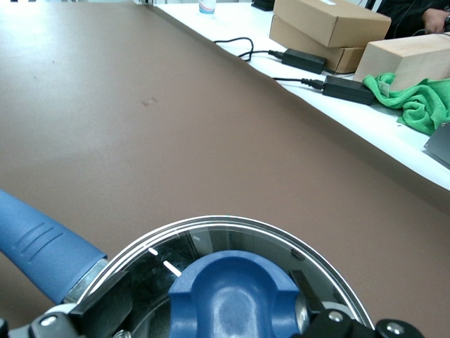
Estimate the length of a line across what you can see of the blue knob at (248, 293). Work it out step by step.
Physical span: about 6.0 cm
Opposite edges: (169, 293), (300, 293)
Span in the image = 300 - 169 = 131 px
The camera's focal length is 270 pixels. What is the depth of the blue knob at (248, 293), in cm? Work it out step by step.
Distance from the camera = focal length * physical span / span in the image = 270 * 6.0 / 131 = 12.4 cm
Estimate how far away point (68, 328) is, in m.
0.10
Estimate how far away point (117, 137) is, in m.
0.40
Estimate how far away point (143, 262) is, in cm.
17.7
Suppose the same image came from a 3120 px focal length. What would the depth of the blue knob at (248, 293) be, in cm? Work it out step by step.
Distance from the camera = focal length * physical span / span in the image = 3120 * 6.0 / 131 = 142.9 cm
